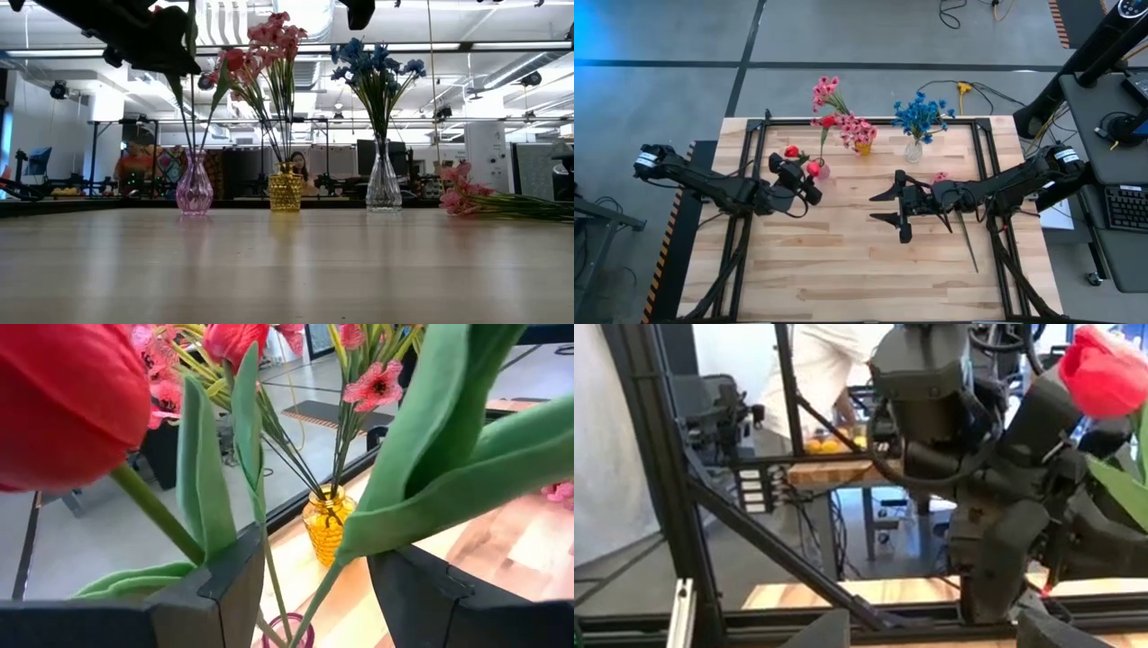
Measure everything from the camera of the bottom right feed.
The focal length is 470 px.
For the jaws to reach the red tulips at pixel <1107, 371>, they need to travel 10.0 cm to the right, 5.9 cm up and 17.2 cm forward.
